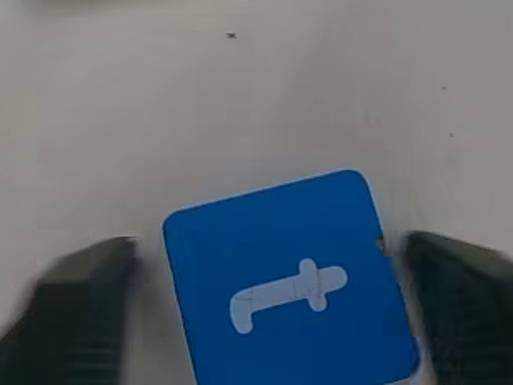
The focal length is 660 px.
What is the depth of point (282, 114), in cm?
12.5
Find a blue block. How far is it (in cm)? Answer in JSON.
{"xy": [292, 307], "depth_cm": 10.1}
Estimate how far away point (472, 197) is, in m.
0.120
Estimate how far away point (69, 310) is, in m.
0.081
